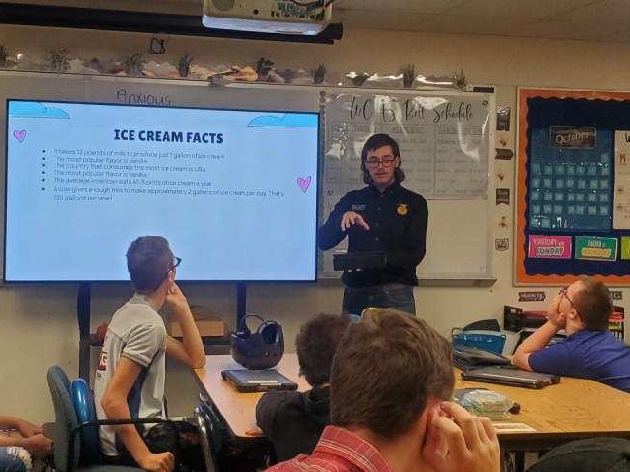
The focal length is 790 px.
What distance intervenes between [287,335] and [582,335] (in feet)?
6.05

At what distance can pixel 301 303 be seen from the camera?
14.0 ft

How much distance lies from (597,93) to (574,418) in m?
2.94

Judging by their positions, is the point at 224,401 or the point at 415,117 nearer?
the point at 224,401

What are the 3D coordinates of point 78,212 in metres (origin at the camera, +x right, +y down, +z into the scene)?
(-1.14, -0.11, 3.74)

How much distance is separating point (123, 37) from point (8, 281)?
1.36m

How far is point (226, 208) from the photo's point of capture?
155 inches

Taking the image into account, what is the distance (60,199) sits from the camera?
12.2 ft

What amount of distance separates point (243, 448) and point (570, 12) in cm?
276

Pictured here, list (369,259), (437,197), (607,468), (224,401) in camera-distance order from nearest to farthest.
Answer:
(607,468)
(224,401)
(369,259)
(437,197)

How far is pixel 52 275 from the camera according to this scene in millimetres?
3734

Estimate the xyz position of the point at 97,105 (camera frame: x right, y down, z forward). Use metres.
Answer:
(-1.05, -0.63, 3.78)

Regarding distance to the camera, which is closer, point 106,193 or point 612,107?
point 106,193

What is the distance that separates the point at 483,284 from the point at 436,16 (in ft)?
4.96

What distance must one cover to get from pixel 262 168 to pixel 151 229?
63cm

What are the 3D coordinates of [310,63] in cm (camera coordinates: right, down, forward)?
(-3, -93, 424)

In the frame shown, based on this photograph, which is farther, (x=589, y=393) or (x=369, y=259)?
(x=369, y=259)

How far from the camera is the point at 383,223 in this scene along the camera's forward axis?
12.6 ft

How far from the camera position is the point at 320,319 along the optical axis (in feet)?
6.97

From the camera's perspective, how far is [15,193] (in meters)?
3.67

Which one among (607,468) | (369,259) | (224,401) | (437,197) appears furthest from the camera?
(437,197)

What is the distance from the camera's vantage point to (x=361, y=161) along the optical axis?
4.11 m

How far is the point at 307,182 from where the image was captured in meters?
4.03
